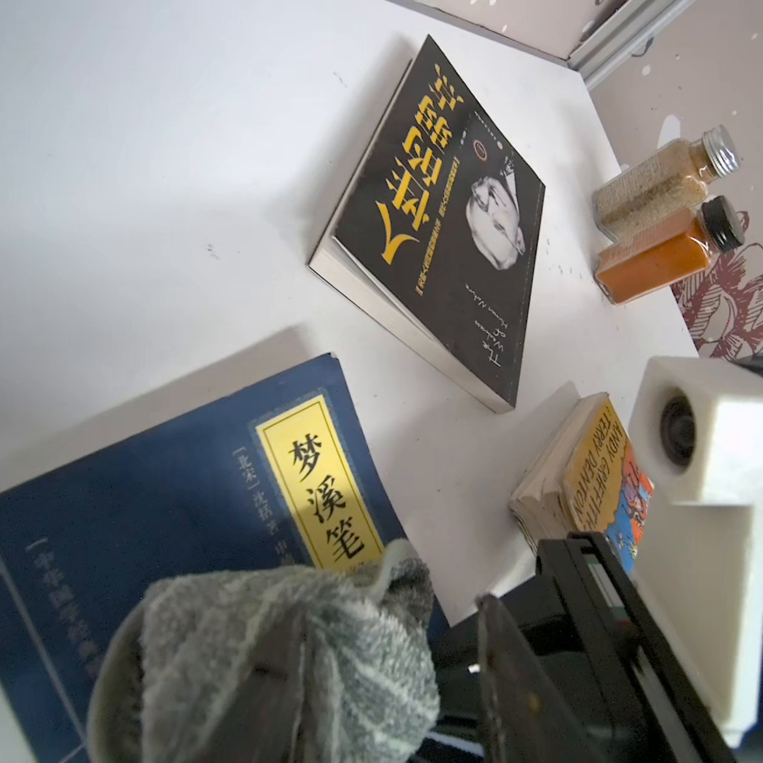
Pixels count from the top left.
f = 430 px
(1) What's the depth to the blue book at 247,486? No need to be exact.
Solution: 15 cm.
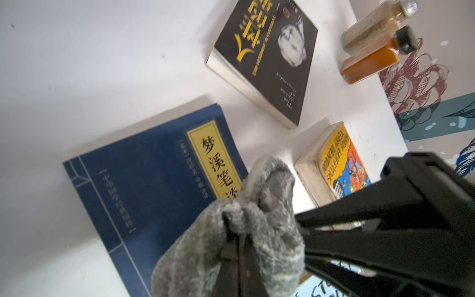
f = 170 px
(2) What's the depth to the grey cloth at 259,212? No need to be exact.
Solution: 8 cm.
